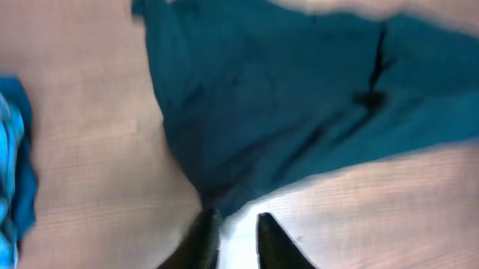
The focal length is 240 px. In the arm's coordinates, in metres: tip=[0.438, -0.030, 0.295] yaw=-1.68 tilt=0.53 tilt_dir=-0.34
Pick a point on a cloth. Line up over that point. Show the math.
Cloth: at (17, 176)
Spot straight below the gripper: (215, 166)
Error right in the picture ~ -0.271 m
Error up in the picture ~ -0.012 m
Picture right, in the arm's axes = (cos(yaw), sin(yaw)) = (cos(-1.68), sin(-1.68)) = (-0.109, -0.994)
Picture up, in the arm's axes = (-sin(yaw), cos(yaw)) = (0.994, -0.109)
Move = error right * picture right + error up * picture up = -0.271 * (-0.109, -0.994) + (-0.012) * (0.994, -0.109) = (0.018, 0.271) m
Target = tip + move = (0.438, -0.030) + (0.018, 0.271) = (0.456, 0.241) m
Length of the move = sqrt(0.018**2 + 0.271**2) = 0.272 m
Lined up before moving (within 0.02 m)? 0.272 >= 0.02, so no
